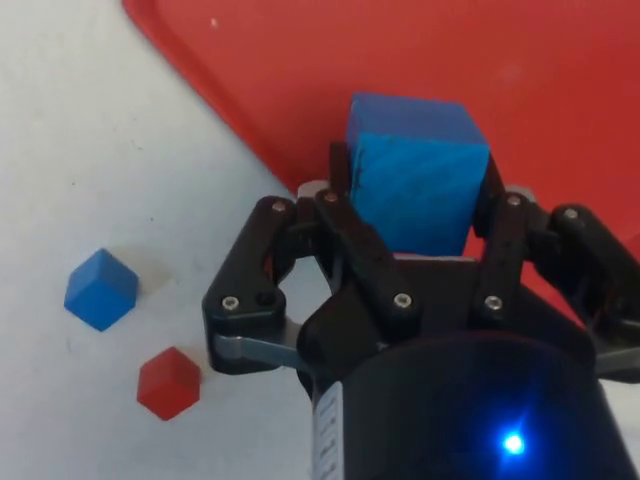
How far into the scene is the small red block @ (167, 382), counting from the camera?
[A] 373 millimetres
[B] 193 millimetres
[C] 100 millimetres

[A]

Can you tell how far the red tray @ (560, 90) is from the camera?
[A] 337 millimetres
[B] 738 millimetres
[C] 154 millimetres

[A]

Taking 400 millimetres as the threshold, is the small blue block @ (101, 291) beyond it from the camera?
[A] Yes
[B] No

[B]

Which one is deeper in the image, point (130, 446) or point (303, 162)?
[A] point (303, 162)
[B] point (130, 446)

[B]

